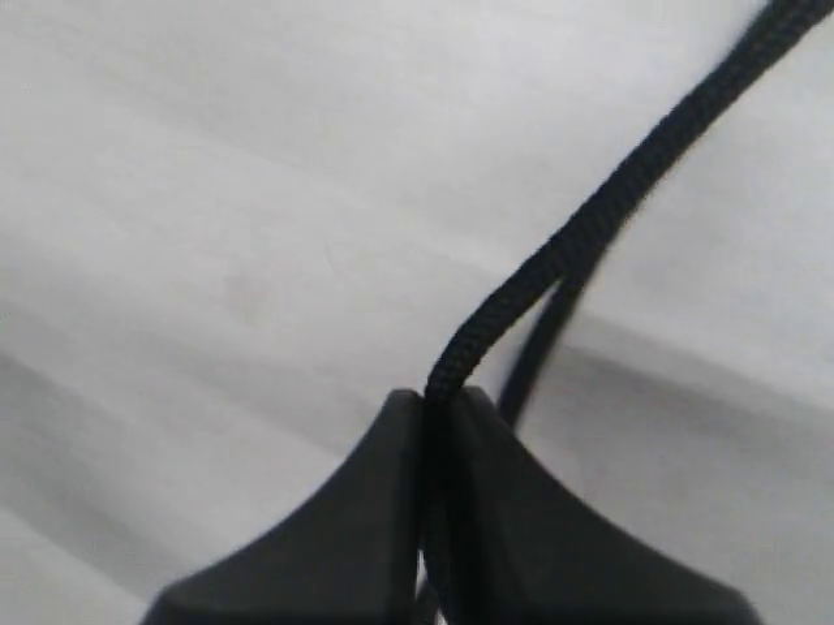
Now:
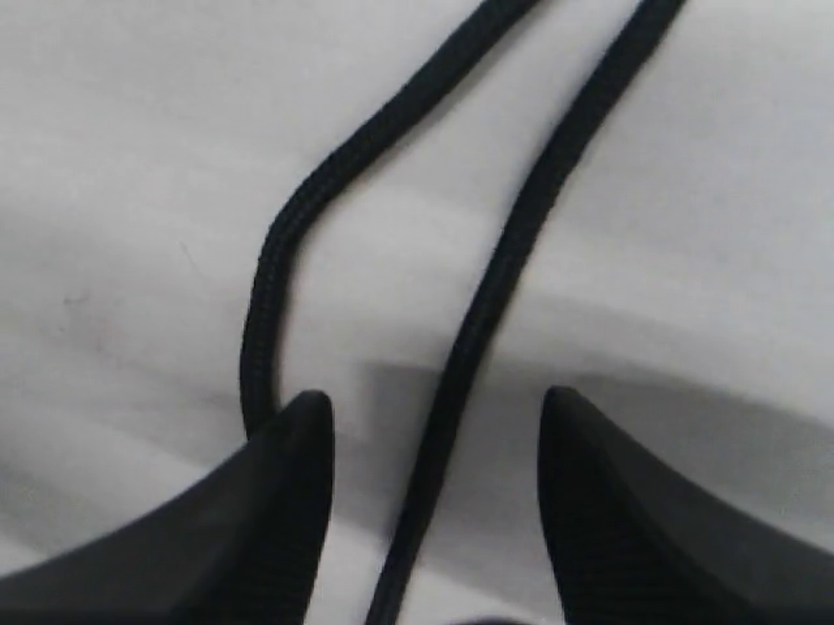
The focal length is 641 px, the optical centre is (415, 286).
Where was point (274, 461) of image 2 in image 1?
on the gripper
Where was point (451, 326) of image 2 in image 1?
[528, 314]
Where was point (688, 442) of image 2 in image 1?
[703, 422]
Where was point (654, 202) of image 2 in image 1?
[696, 236]
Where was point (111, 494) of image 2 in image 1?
[232, 423]
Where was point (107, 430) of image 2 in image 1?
[239, 371]
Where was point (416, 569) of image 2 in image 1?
hidden
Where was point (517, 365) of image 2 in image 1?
[576, 349]
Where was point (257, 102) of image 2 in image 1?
[403, 131]
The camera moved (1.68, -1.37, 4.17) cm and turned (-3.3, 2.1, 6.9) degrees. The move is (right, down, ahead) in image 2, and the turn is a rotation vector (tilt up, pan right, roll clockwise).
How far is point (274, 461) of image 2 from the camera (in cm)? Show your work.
Match in image 1: it moves with the camera, so can't triangulate
Depth ≈ 8.8 cm
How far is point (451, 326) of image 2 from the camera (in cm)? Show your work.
Match in image 1: (528, 314)
Lens distortion: small
With the camera's turn undone = (528, 314) rotated by (3.3, -2.1, -6.9) degrees = (504, 265)
Disparity in y = 265 − 326 = -61 px
Pixels from centre = 265 − 286 = -21 px
Depth = (focal length × move down − pixels from centre × move ahead) / disparity = (641 × (-1.37) − (-21) × 4.17) / (-61) = (-878.17 − (-87.57)) / (-61) = -790.6 / (-61) = 13.0 cm
